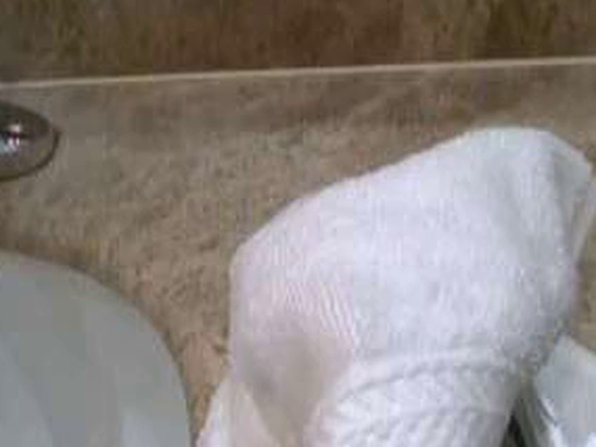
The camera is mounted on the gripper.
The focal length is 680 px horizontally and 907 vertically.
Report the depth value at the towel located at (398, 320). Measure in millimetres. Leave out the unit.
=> 176
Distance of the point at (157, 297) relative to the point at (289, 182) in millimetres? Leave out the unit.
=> 90
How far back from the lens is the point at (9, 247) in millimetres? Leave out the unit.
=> 424
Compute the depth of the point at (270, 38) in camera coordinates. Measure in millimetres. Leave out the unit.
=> 451
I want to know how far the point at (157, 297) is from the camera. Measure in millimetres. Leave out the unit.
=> 368
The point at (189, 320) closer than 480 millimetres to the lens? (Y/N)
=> Y.
